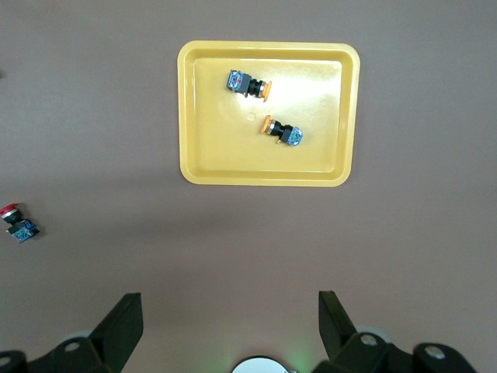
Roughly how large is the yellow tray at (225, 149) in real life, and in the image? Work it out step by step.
Real size ≈ 33.1 cm
Edges: (179, 112), (355, 115)
Size in pixels = √((355 - 179)² + (115 - 112)²) = 176 px
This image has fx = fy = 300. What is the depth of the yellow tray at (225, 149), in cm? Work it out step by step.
Depth = focal length · real size / size in pixels = 300 · 33.1 / 176 = 56.4 cm
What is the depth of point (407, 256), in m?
0.65
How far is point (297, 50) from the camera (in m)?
0.54
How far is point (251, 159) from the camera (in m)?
0.61
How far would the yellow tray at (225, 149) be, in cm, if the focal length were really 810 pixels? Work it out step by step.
Depth = focal length · real size / size in pixels = 810 · 33.1 / 176 = 152.3 cm
